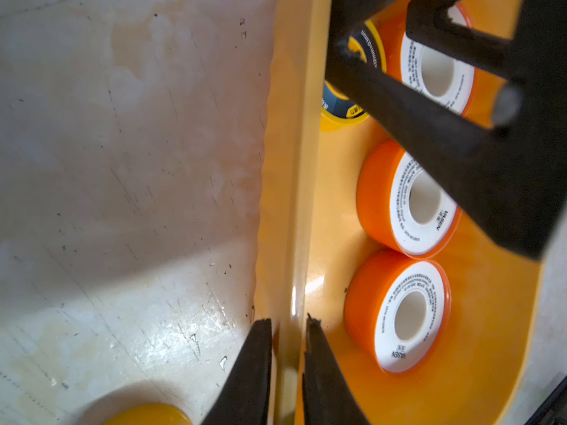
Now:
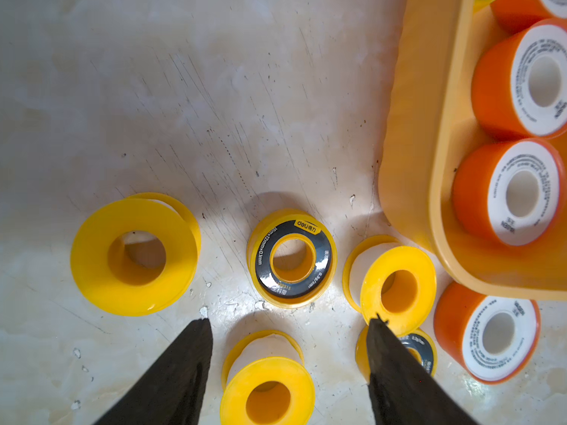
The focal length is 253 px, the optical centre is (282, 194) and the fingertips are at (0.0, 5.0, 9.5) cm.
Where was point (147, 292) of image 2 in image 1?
out of view
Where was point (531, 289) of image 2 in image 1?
out of view
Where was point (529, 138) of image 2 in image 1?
[415, 260]
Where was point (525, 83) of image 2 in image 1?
[405, 205]
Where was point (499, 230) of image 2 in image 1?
[389, 362]
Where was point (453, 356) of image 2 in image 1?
out of view
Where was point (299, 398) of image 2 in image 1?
out of view
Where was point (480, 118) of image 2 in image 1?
[367, 230]
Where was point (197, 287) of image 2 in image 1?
out of view
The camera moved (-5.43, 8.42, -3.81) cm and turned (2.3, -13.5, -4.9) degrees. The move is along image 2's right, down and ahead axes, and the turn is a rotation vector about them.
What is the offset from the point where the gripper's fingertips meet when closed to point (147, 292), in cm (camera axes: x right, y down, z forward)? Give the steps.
Match in image 1: out of view, so can't triangulate
Estimated depth ≈ 12.7 cm
Right of the camera ≈ -6.8 cm
Down from the camera ≈ 4.6 cm
Offset = (right, down, depth) - fingertips = (-6.8, 4.6, 12.7) - (0.0, 5.0, 9.5) = (-6.8, -0.4, 3.2) cm
If I closed now, would that point be between the fingertips? no
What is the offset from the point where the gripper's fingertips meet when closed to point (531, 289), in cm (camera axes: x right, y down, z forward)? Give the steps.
Match in image 1: out of view, so can't triangulate
Estimated depth ≈ 12.6 cm
Right of the camera ≈ 12.4 cm
Down from the camera ≈ 4.5 cm
Offset = (right, down, depth) - fingertips = (12.4, 4.5, 12.6) - (0.0, 5.0, 9.5) = (12.4, -0.5, 3.1) cm
If I closed now, would that point be between the fingertips? no
